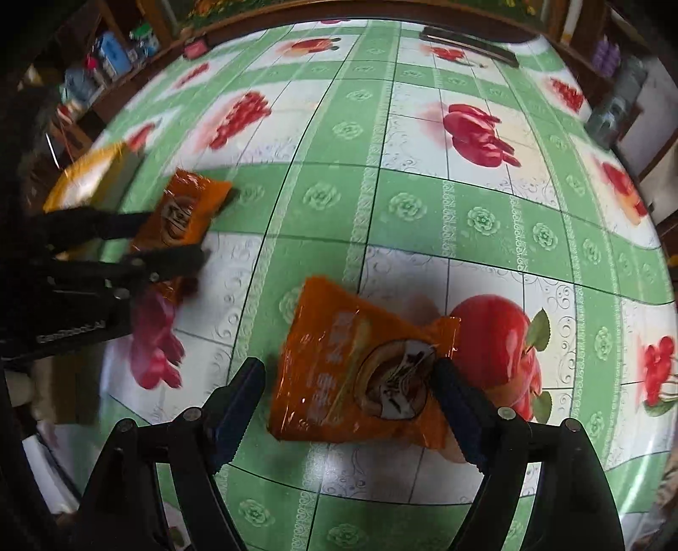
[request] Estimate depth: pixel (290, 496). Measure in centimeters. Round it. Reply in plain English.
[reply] The camera is 10 centimeters from pixel (290, 496).
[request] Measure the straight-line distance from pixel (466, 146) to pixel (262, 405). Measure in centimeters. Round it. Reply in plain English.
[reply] I'd say 22 centimeters.
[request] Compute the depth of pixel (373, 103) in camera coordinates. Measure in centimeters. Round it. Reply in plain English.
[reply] It's 18 centimeters away.
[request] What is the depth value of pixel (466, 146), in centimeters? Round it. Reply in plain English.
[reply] 16 centimeters, roughly.
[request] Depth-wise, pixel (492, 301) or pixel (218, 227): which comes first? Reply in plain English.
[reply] The closer one is pixel (492, 301).
